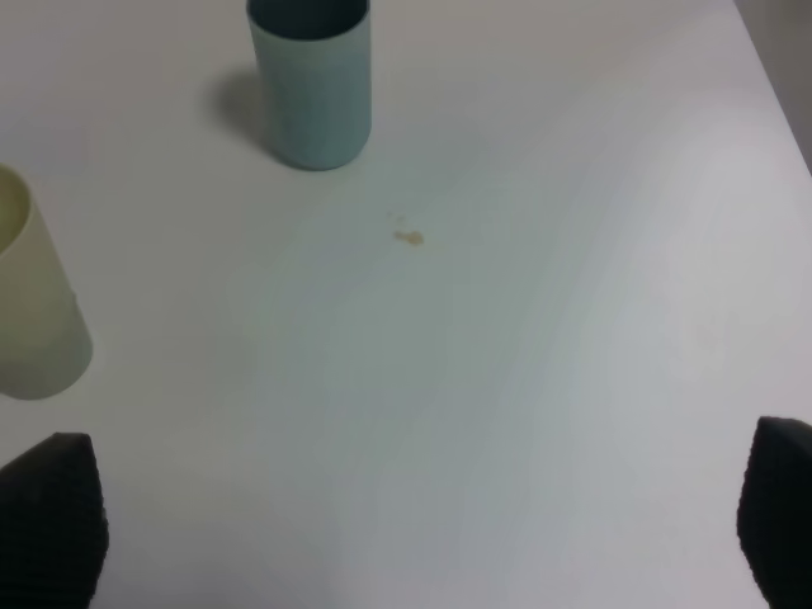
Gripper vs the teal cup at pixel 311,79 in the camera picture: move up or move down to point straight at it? up
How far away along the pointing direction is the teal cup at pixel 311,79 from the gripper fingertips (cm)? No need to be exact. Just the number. 35
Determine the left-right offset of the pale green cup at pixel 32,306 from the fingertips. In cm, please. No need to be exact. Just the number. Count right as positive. -16
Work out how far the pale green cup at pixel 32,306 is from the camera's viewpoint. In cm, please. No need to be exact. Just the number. 34
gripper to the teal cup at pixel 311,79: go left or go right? left
